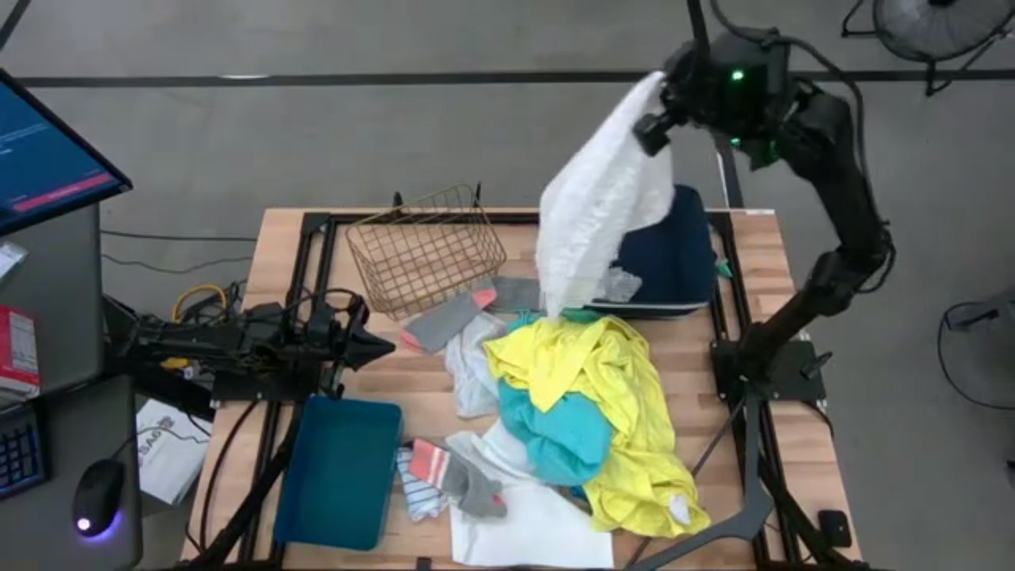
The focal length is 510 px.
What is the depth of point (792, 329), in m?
0.799
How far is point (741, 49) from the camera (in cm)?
50.6
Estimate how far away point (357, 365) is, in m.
0.856
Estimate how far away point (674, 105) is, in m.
0.646
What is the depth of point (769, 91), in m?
0.522
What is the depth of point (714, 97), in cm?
59.5
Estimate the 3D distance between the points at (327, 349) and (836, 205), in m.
0.737
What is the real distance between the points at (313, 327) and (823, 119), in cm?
71.9
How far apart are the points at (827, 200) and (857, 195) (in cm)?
3.0
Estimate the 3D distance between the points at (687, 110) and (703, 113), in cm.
3.4
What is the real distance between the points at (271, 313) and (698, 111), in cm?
67.2
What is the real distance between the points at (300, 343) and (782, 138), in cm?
74.6
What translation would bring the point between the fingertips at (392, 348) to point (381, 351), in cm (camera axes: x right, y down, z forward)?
-1.7, 0.5, -0.6
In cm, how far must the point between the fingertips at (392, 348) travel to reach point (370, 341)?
3.8
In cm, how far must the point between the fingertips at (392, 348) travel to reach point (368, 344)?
4.4
